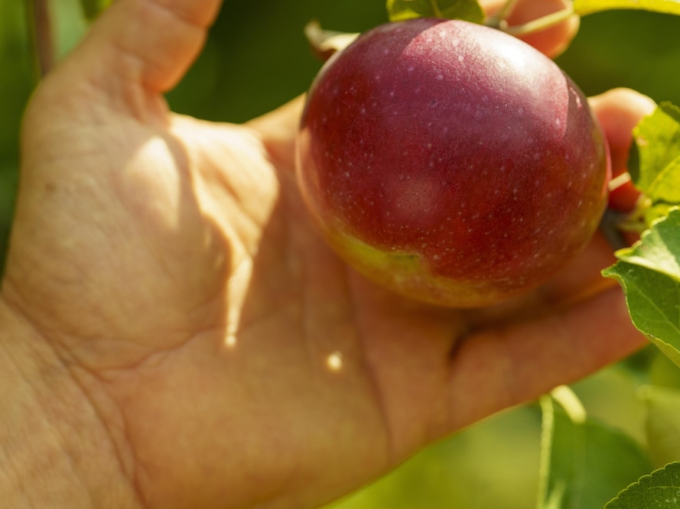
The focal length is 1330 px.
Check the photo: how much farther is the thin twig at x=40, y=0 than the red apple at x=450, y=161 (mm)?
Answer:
Approx. 110 mm.
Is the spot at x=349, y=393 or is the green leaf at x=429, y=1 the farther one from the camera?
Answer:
The spot at x=349, y=393.
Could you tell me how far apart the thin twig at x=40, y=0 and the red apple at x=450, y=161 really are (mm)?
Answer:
Approx. 169 mm.
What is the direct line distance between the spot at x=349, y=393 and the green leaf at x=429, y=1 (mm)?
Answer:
Approx. 119 mm.
